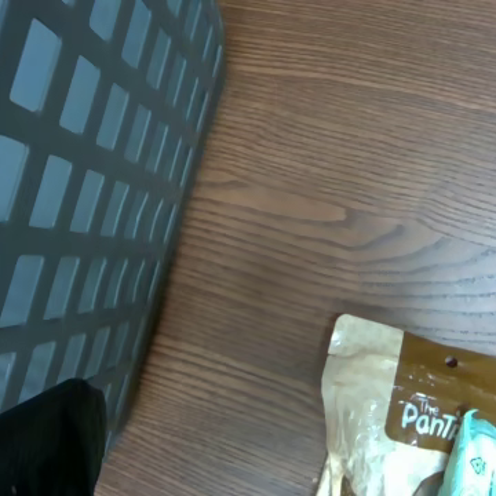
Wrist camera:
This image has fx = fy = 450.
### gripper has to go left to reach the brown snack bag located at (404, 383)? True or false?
false

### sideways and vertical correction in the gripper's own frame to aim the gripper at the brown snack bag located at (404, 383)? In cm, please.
5.4 centimetres to the right / 11.9 centimetres down

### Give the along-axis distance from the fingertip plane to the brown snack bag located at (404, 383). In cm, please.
13.6 centimetres

